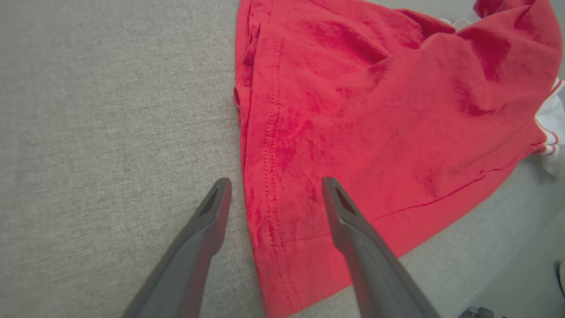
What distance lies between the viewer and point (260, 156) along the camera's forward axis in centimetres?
12.4

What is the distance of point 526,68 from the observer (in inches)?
6.27

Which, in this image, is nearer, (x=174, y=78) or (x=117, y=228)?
(x=117, y=228)

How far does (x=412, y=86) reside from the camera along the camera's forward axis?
0.482 feet

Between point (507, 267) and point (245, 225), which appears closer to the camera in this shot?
point (245, 225)

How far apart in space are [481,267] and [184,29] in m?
0.27

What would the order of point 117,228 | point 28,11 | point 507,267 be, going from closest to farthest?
1. point 117,228
2. point 28,11
3. point 507,267

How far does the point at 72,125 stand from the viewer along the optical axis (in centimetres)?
11.0

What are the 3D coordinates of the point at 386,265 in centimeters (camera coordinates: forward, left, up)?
(6.3, -2.8, -2.9)

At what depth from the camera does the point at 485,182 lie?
0.16 meters

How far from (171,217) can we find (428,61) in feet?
0.60

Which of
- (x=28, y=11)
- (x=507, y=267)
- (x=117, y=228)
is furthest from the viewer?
(x=507, y=267)

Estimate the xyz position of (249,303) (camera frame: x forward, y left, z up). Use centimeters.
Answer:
(10.9, 1.6, -6.8)

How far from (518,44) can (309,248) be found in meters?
0.21

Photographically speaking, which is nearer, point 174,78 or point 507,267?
point 174,78

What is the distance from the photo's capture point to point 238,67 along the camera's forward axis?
14.9 centimetres

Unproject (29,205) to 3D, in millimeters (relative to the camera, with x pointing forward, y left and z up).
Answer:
(95, 111, -20)

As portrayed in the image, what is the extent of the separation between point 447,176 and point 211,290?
15.8 centimetres

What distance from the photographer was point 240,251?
0.12m

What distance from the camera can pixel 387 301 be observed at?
5.6 cm

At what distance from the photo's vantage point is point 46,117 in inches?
4.25

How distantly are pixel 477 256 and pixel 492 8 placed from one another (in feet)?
0.72

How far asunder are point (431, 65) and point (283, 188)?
13.2 cm
